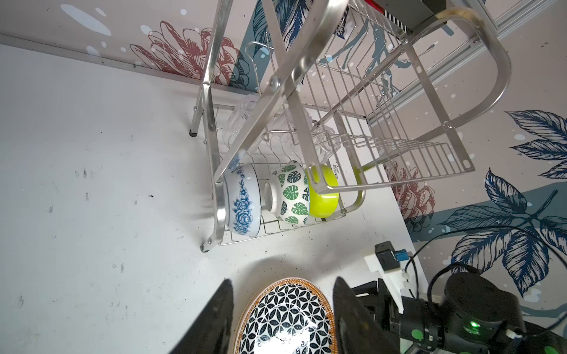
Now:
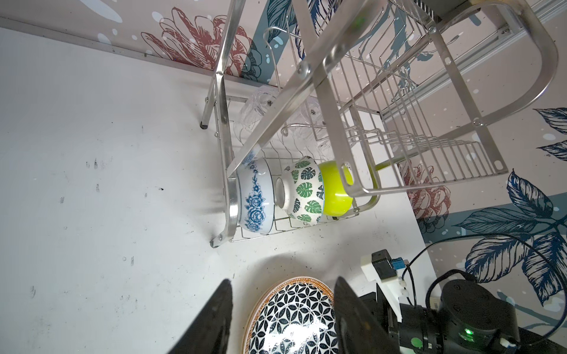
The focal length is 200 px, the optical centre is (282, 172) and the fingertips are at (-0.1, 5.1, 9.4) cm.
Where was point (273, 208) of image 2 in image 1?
[260, 211]
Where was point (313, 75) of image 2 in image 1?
[284, 87]
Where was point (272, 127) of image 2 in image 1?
[251, 134]
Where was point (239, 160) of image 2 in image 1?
[224, 165]
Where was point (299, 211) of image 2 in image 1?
[286, 213]
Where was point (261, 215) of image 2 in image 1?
[248, 218]
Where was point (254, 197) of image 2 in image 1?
[241, 200]
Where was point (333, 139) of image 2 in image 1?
[302, 143]
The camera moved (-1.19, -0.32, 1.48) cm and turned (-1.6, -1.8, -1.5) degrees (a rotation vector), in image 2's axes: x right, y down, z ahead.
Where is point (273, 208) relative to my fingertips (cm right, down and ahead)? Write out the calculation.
Same point in image 1: (260, 211)
Lens distortion: small
Without the rotation = (260, 211) rotated by (1.6, 1.8, 1.5) degrees = (266, 205)
Parallax in x = 266 - 273 = -7 px, too small to triangulate
Depth: about 27.8 cm
Right of the camera: about -1.3 cm
Down from the camera: about 4.7 cm
Offset = (right, down, depth) - fingertips = (-1.3, 4.7, 27.8) - (-0.1, 5.1, 9.4) = (-1.2, -0.4, 18.4) cm
Between the fingers? no
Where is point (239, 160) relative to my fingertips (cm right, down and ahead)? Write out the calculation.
Same point in image 1: (224, 165)
Lens distortion: small
Without the rotation = (224, 165) rotated by (1.6, 1.8, 1.5) degrees = (231, 158)
Parallax in x = 231 - 239 = -8 px, too small to triangulate
Depth: about 21.5 cm
Right of the camera = (x - centre x) * depth / focal length = (239 - 282) * 21.5 / 200 = -4.6 cm
Down from the camera = (y - centre y) * depth / focal length = (160 - 172) * 21.5 / 200 = -1.3 cm
Offset = (right, down, depth) - fingertips = (-4.6, -1.3, 21.5) - (-0.1, 5.1, 9.4) = (-4.5, -6.4, 12.1) cm
Between the fingers? no
